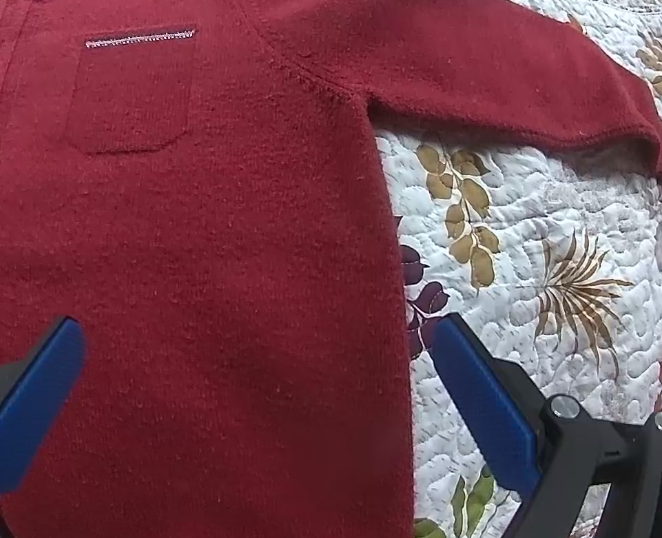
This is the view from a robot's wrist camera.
In terms of distance to the camera, between the surface at 574,30 and the surface at 129,188 the larger belongs to the surface at 574,30.
The camera sees the surface at 216,30 at a depth of twenty-five centimetres.
The surface at 596,49 lies at roughly twenty-nine centimetres from the camera.
Measured from the camera, the farther of the surface at 206,205 and the surface at 555,94 is the surface at 555,94.
The image puts the surface at 134,250 at a depth of twenty-one centimetres.
Straight-line distance, the surface at 574,30 to the surface at 596,49: three centimetres.
A string stretched from the surface at 134,250 to the surface at 555,94 would measure thirty-one centimetres.
The straight-line distance between the surface at 206,205 and the surface at 129,188 is five centimetres.
